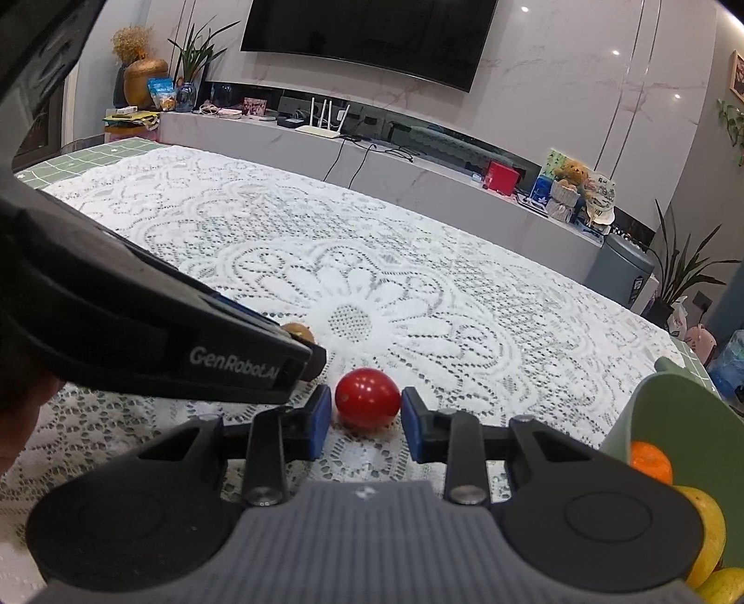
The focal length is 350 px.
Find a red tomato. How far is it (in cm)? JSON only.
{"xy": [368, 399], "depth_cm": 13.8}
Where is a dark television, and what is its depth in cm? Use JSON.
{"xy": [435, 41], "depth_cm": 116.8}
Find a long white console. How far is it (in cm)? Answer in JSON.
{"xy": [437, 192], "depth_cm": 138.4}
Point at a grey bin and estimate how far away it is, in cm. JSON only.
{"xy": [621, 269], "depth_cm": 108.0}
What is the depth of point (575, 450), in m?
0.07
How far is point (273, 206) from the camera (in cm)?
35.5
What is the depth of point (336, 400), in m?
0.14
